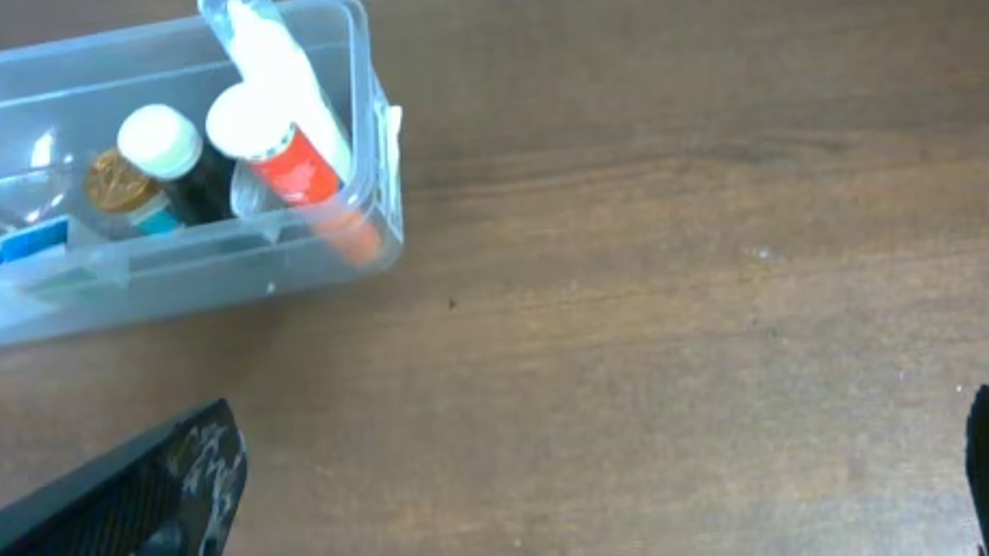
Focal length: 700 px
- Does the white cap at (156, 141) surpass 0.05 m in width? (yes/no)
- no
